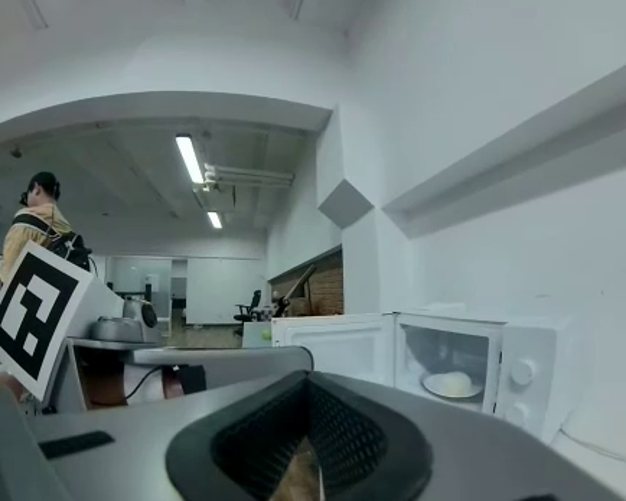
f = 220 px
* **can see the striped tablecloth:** False
* **camera depth of the plate (cm):** 44
* **pixel (257,191) z-depth (cm):** 423
* **distance camera to pixel (118,238) (cm):** 456
